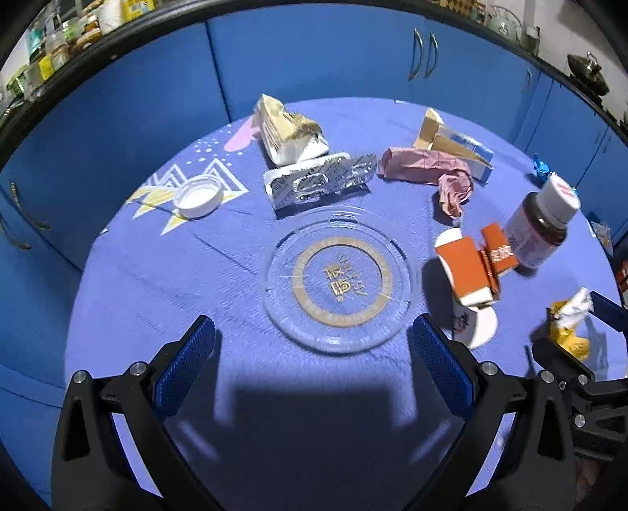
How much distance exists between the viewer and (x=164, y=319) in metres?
0.123

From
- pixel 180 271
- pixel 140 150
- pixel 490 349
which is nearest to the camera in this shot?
pixel 490 349

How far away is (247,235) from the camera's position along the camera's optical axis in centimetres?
15.4

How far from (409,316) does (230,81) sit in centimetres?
31.6

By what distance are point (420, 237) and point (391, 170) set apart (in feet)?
0.191

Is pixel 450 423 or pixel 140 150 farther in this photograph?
pixel 140 150

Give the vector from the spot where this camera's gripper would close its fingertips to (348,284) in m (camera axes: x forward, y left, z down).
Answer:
(0.001, -0.020, -0.017)

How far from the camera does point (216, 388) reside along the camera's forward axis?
102 millimetres

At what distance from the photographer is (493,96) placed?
50.1 centimetres

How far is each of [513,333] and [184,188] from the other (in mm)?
261

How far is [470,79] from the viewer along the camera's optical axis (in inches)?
16.24

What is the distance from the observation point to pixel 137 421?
40 mm

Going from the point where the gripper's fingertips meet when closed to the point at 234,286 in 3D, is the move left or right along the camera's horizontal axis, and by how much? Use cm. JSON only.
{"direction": "left", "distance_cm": 4.5}

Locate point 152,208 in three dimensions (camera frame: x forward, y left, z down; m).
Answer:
(0.174, 0.139, -0.038)

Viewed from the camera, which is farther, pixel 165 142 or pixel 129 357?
pixel 165 142

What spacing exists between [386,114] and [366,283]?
22.7 centimetres

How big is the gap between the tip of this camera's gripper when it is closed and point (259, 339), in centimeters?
3.2

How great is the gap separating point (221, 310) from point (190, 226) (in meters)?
0.073

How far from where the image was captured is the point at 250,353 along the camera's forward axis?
0.113m

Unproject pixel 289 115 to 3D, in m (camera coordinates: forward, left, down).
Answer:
(0.178, 0.020, -0.114)

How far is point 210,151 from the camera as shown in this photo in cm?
21.5

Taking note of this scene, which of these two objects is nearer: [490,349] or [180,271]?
[490,349]

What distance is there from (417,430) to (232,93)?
369 millimetres

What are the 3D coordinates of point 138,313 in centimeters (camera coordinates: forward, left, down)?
(12.4, 11.3, 4.0)

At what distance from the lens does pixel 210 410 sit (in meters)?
0.095

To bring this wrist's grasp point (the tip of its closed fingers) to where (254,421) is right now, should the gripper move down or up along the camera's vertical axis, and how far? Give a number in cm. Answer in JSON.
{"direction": "down", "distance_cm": 4.6}

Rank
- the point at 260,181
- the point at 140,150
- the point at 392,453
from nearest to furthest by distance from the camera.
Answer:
the point at 392,453 < the point at 260,181 < the point at 140,150
